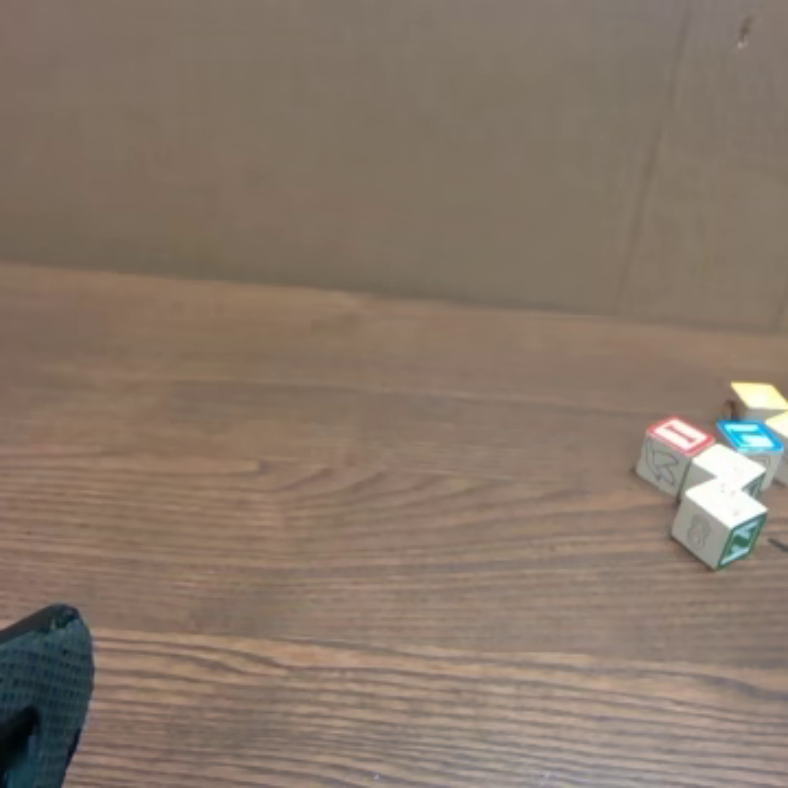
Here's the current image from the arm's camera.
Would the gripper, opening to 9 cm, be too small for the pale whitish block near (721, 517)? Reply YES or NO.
NO
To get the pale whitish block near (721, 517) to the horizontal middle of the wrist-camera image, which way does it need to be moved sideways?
left
